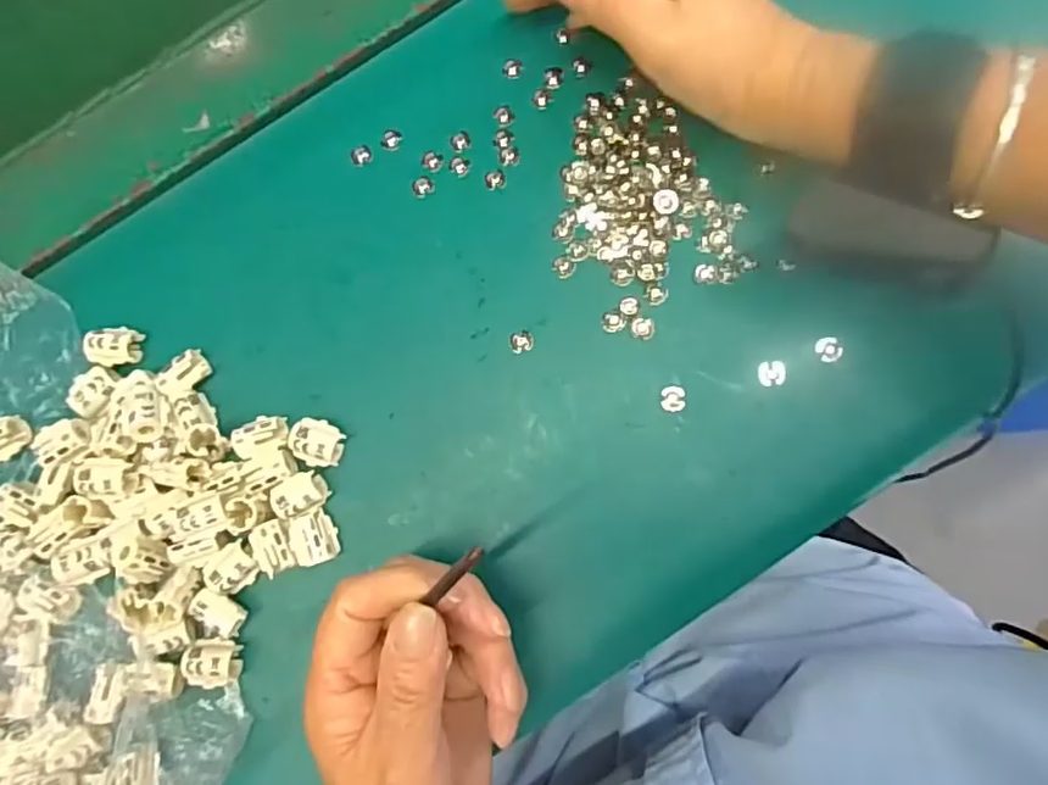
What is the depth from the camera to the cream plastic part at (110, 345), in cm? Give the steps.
Edges: (82, 344), (145, 338)
Actual size across the line of sight ≈ 2.9 cm
Size in the image = √((145 − 82)² + (344 − 338)²) = 63 px
Focal length ≈ 710 px
Distance = focal length × actual size ÷ size in the image = 710 × 2.9 ÷ 63 = 32.7 cm
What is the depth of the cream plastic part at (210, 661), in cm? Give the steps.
Edges: (179, 664), (242, 664)
Actual size across the line of sight ≈ 2.7 cm
Size in the image = 242 − 179 = 63 px
Distance = focal length × actual size ÷ size in the image = 710 × 2.7 ÷ 63 = 30.4 cm
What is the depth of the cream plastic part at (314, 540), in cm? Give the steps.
Edges: (303, 514), (324, 562)
Actual size across the line of sight ≈ 2.3 cm
Size in the image = √((324 − 303)² + (562 − 514)²) = 52 px
Distance = focal length × actual size ÷ size in the image = 710 × 2.3 ÷ 52 = 31.4 cm
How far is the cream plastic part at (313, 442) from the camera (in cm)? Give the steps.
Edges: (287, 440), (346, 440)
Actual size across the line of sight ≈ 2.7 cm
Size in the image = 346 − 287 = 59 px
Distance = focal length × actual size ÷ size in the image = 710 × 2.7 ÷ 59 = 32.5 cm
